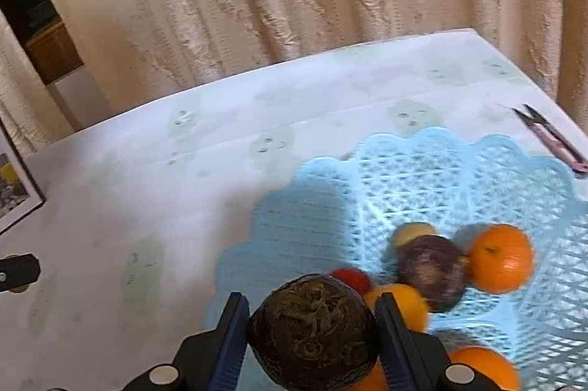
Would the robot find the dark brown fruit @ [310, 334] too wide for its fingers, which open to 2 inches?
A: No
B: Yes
A

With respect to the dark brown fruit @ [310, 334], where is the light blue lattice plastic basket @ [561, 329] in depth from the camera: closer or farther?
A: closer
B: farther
B

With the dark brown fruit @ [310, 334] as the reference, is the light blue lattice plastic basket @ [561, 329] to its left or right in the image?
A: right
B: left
A

